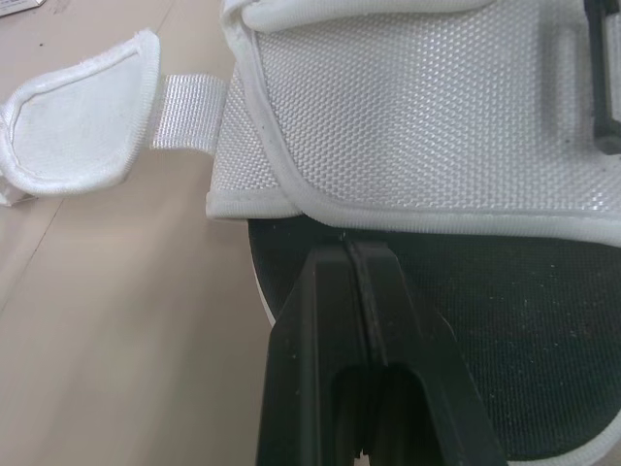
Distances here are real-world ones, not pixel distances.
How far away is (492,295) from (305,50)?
0.076 m

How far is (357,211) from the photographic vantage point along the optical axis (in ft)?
0.296

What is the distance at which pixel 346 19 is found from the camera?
0.095 metres

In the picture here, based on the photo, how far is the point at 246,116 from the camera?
0.108 metres

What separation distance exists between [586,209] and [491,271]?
22 millimetres

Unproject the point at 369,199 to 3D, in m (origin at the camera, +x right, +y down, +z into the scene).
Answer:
(0.013, -0.008, 0.089)

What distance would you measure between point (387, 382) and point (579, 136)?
63 mm

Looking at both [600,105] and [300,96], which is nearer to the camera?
[600,105]

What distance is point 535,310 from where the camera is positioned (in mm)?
82

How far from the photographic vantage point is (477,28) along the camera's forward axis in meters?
0.084

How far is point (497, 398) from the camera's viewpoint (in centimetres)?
7.9

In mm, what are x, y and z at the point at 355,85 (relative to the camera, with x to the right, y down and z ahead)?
(11, -36, 94)

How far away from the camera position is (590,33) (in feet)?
0.247

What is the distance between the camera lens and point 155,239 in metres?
0.148

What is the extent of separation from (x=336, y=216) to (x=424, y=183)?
22 millimetres

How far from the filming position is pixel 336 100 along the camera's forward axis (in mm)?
95

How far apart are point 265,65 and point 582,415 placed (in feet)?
0.360

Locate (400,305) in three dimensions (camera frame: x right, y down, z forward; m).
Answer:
(0.015, 0.012, 0.063)
